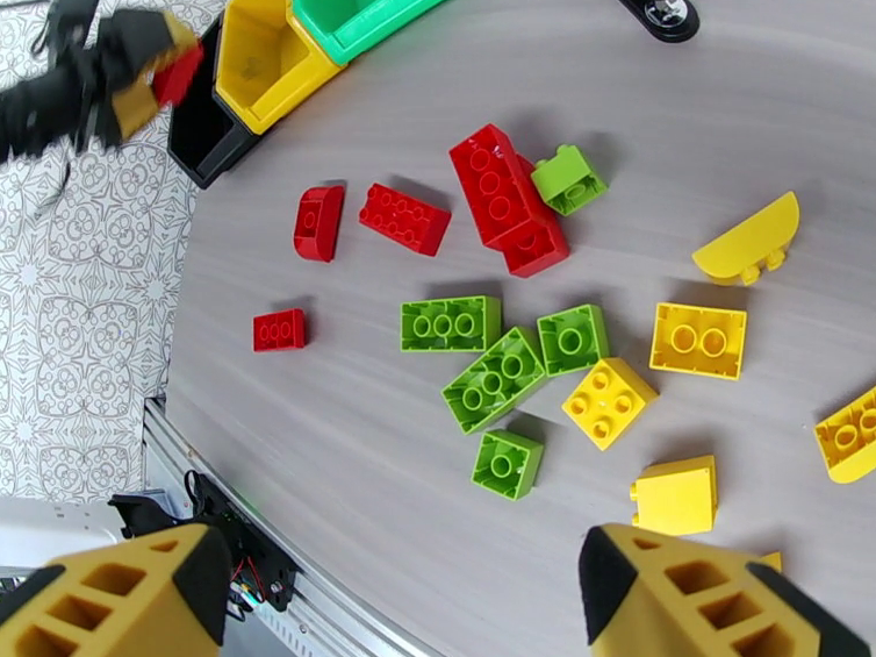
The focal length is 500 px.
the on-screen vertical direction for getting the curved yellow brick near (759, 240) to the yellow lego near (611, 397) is down
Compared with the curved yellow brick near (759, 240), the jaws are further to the left in the image.
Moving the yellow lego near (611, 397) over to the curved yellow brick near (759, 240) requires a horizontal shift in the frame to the right.
